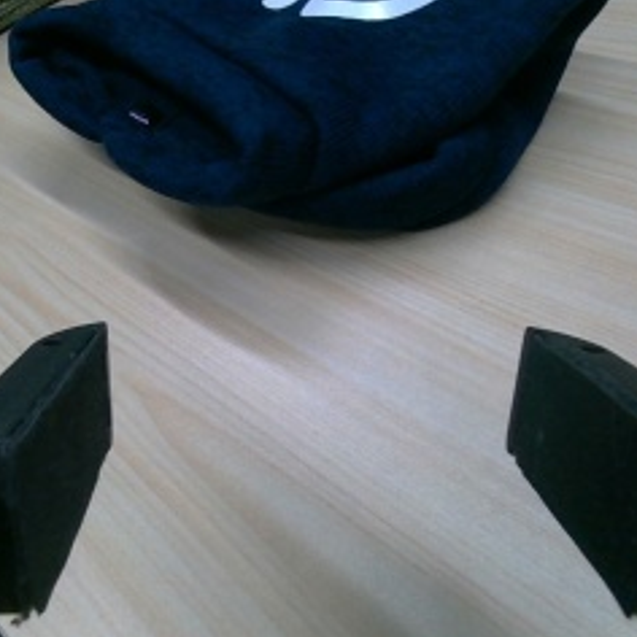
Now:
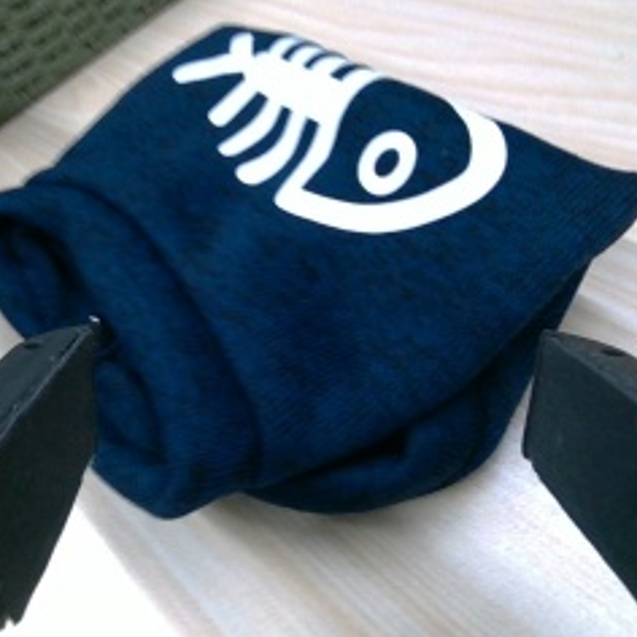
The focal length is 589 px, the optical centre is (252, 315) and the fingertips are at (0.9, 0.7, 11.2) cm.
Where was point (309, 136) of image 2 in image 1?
out of view
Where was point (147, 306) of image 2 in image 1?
[200, 58]
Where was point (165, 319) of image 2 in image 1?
[220, 64]
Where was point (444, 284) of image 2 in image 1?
[460, 33]
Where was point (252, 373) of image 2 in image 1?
[305, 86]
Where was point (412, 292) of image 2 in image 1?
[432, 46]
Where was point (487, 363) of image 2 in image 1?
[501, 86]
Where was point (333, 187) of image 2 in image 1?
out of view
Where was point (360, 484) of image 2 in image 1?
[398, 181]
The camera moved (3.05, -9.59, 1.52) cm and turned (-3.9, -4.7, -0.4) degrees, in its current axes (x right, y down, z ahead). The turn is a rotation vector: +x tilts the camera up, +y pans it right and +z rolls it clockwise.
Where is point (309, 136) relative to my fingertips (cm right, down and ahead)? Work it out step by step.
In image 1: out of view, so can't triangulate
Depth ≈ 21.0 cm
Right of the camera = (x − centre x) × depth ÷ focal length = (309 − 252) × 21.0 ÷ 589 = 2.0 cm
Down from the camera = (y − centre y) × depth ÷ focal length = (136 − 315) × 21.0 ÷ 589 = -6.4 cm
From the fingertips = (right, down, depth) − fingertips = (2.0, -6.4, 21.0) − (0.9, 0.7, 11.2) = (1.1, -7.1, 9.8) cm
Would the fingertips close on that exact spot? no
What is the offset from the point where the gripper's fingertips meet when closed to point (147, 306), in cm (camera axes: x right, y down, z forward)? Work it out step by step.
In image 1: (200, 58)
Lens distortion: small
Without the rotation = (200, 58) rotated by (3.9, 4.7, 0.4) degrees = (250, 10)
Shift in y = 10 − 306 = -296 px
Pixels from centre = 10 − 315 = -305 px
Depth = (focal length × move down − pixels from centre × move ahead) ÷ shift = (589 × (-9.59) − (-305) × 1.52) ÷ (-296) = (-5648.51 − (-463.6)) ÷ (-296) = -5184.91 ÷ (-296) = 17.5 cm
Right of the camera = (x − centre x) × depth ÷ focal length = (147 − 252) × 17.5 ÷ 589 = -3.1 cm
Down from the camera = (y − centre y) × depth ÷ focal length = (306 − 315) × 17.5 ÷ 589 = -0.3 cm
From the fingertips = (right, down, depth) − fingertips = (-3.1, -0.3, 17.5) − (0.9, 0.7, 11.2) = (-4.0, -1.0, 6.3) cm
Would the fingertips close on that exact spot? no
